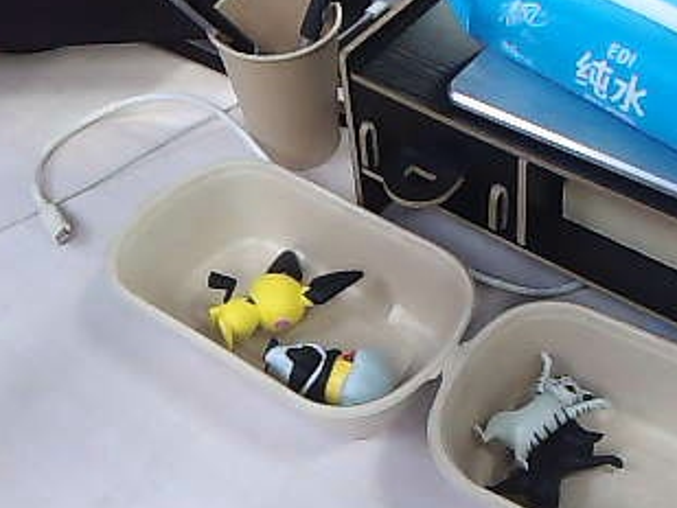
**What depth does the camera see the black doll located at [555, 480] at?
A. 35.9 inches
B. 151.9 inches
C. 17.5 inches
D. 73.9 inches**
C

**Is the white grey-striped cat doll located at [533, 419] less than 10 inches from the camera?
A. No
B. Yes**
A

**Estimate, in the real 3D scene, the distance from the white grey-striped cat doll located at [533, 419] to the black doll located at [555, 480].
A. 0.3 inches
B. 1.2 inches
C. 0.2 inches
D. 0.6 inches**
B

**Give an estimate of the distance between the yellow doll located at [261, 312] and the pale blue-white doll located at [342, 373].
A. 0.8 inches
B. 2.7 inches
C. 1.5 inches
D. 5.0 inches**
B

